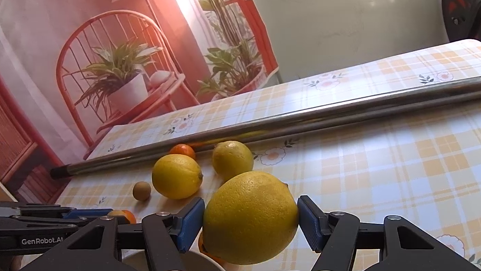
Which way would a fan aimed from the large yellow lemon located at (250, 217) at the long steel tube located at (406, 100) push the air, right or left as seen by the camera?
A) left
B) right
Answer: B
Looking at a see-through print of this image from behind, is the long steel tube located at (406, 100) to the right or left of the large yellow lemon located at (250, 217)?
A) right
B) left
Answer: B
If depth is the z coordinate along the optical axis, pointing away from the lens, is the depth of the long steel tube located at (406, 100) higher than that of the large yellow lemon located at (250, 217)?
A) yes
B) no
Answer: A
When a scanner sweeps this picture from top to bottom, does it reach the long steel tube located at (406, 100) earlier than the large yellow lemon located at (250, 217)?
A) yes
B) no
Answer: A
